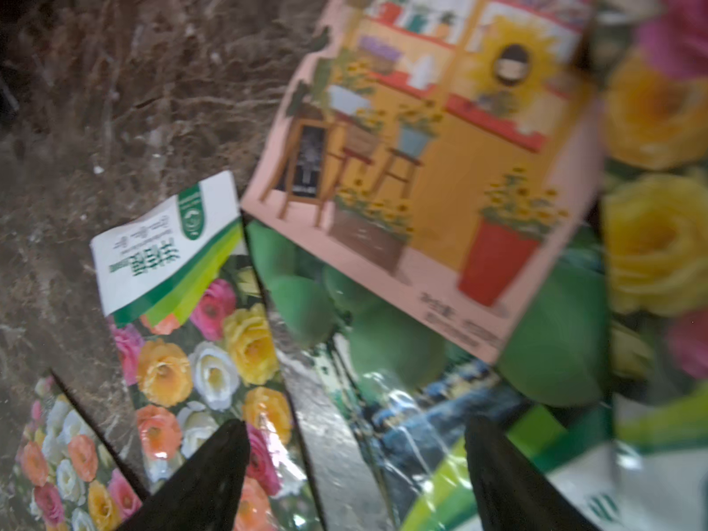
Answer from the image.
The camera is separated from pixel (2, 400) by twenty-four centimetres.
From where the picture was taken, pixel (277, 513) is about fifteen centimetres away.
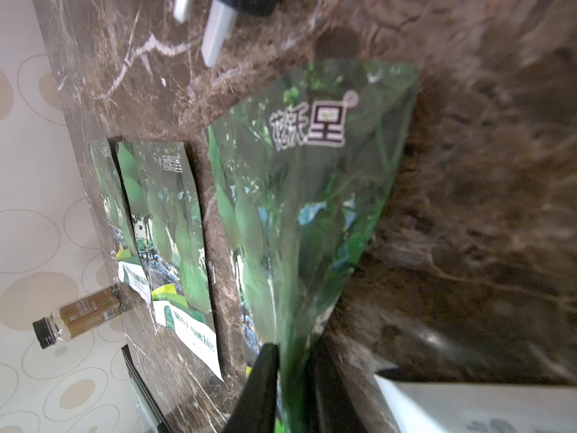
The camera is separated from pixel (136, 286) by thirty-one centimetres.
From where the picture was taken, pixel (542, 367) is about six centimetres away.
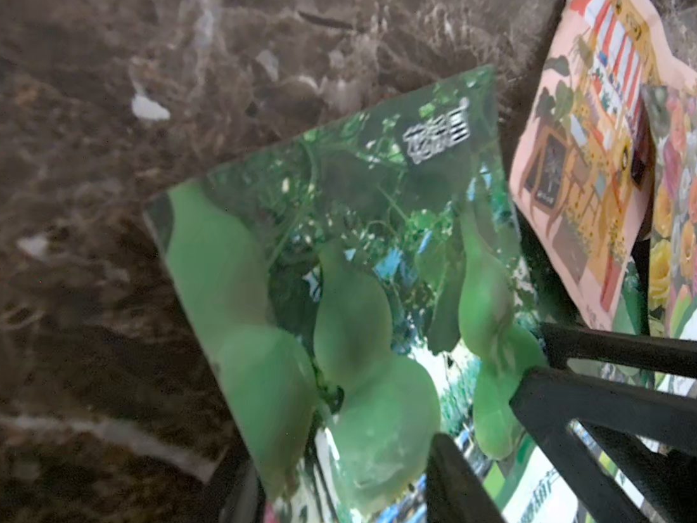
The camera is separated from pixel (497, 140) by fifteen centimetres.
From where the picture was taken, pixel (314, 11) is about ten centimetres away.
